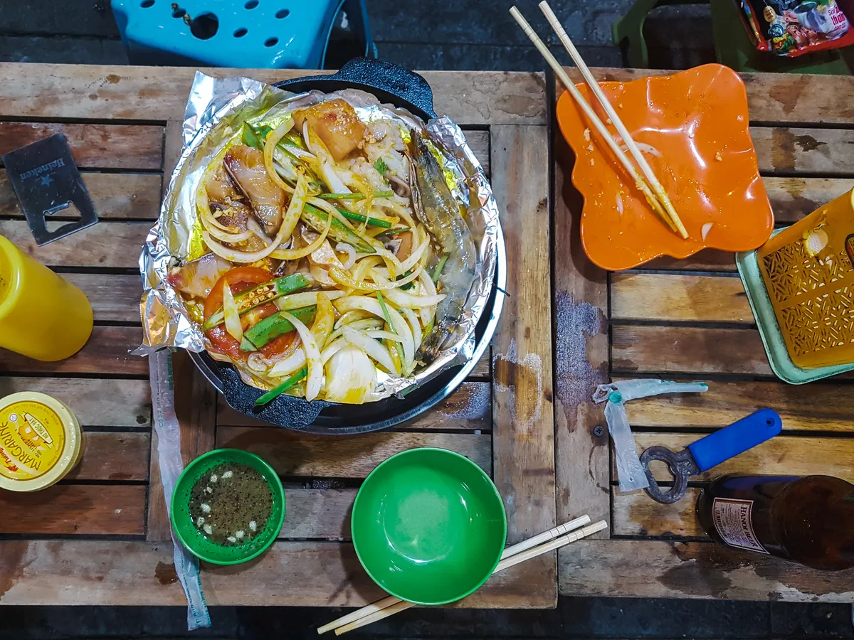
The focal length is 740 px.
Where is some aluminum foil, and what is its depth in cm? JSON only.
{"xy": [269, 107], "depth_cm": 51.5}
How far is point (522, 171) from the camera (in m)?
0.564
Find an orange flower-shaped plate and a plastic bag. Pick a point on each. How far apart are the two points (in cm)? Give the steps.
Orange flower-shaped plate: pixel (680, 163), depth ~ 55.6 cm
Plastic bag: pixel (169, 479), depth ~ 53.4 cm
Gap across the image ~ 44.0 cm
Depth gap = 55.6 - 53.4 = 2.2 cm
Straight-line distance = sqrt(gap across the image**2 + depth gap**2) = sqrt(44.0**2 + 2.2**2) = 44.1 cm
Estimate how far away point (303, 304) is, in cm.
48.1
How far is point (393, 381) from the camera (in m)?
0.473
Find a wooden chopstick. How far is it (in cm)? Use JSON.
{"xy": [592, 116], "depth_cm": 54.2}
